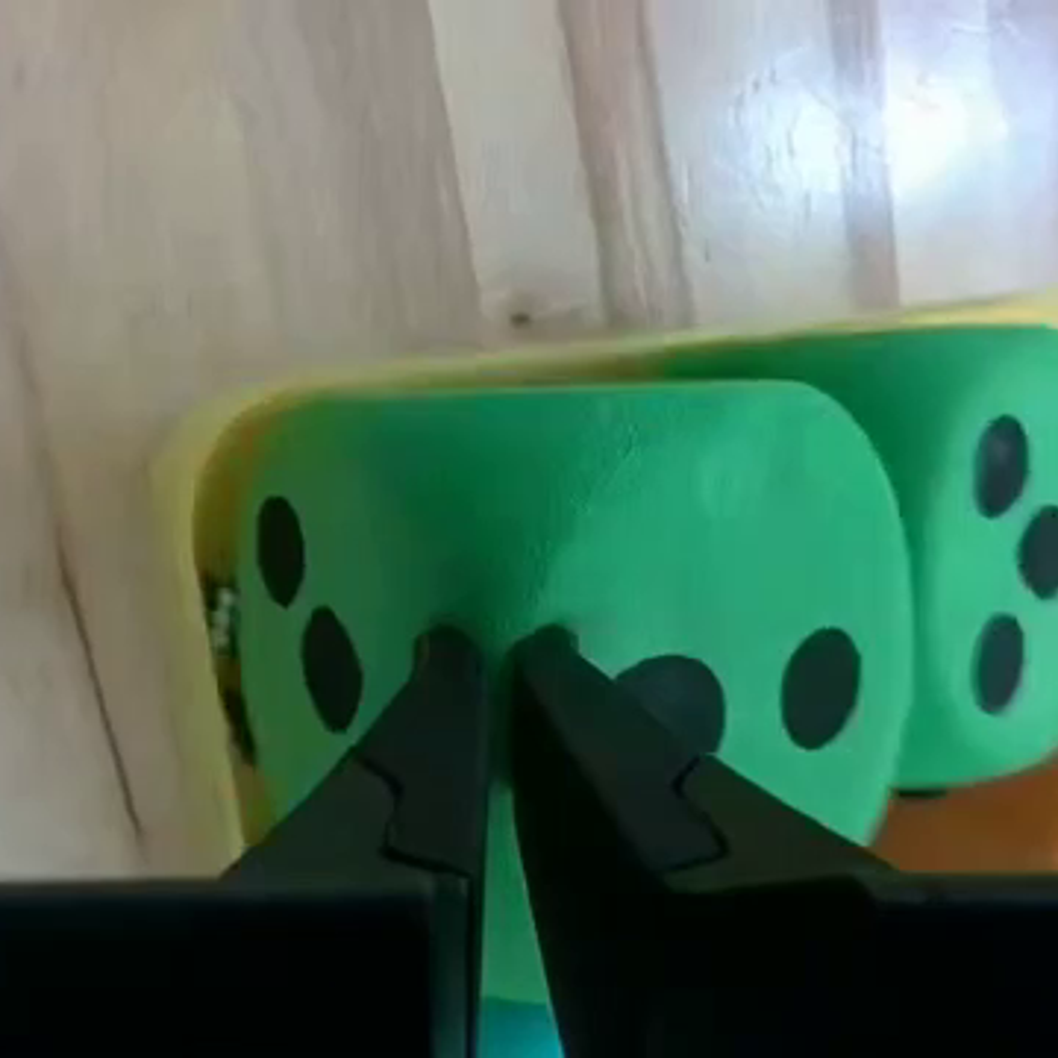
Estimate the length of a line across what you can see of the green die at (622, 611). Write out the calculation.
True size ≈ 9.7 cm
Opposite edges: (242, 611), (909, 611)
Size in pixels = 909 − 242 = 667 px
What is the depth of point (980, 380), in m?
0.15
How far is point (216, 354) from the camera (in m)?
0.18
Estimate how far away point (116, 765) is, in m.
0.18
